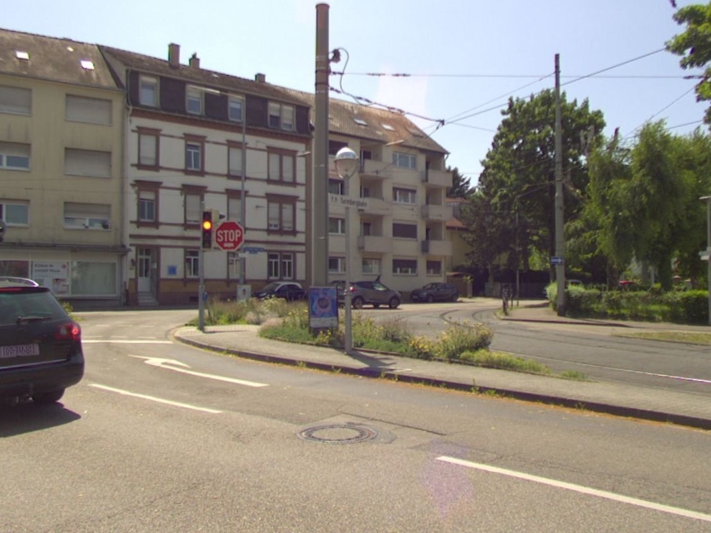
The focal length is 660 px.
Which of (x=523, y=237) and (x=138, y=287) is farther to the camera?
(x=523, y=237)

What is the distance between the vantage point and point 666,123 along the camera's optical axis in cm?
2823

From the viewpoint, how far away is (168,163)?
40.0 m

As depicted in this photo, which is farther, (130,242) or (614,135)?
(130,242)

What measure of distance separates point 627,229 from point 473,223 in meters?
35.6

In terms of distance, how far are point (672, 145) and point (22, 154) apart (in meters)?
32.5

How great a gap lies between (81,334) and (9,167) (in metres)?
37.1

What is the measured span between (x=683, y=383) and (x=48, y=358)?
29.8ft

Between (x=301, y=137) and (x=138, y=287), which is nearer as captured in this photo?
(x=138, y=287)

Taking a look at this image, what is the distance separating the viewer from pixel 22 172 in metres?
35.6

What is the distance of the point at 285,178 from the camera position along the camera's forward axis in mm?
45677

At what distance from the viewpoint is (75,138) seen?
121ft

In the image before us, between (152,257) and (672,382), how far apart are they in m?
34.4

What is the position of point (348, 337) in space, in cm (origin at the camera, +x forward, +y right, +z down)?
(1392, -14, 145)

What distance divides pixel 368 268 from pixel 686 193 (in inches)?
1016

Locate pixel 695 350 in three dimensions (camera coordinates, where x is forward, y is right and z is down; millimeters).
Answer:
(16365, 8318, 1981)

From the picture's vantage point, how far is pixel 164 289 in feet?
130

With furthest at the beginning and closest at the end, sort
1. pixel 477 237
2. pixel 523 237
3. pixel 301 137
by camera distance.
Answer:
pixel 477 237
pixel 523 237
pixel 301 137

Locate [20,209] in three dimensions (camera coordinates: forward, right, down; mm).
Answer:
(39601, -20218, -3352)

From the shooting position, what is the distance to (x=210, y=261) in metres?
41.6

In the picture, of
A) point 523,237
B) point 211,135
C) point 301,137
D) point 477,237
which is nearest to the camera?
point 211,135

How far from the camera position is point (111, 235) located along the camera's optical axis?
1484 inches

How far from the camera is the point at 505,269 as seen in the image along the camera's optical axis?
72.8m
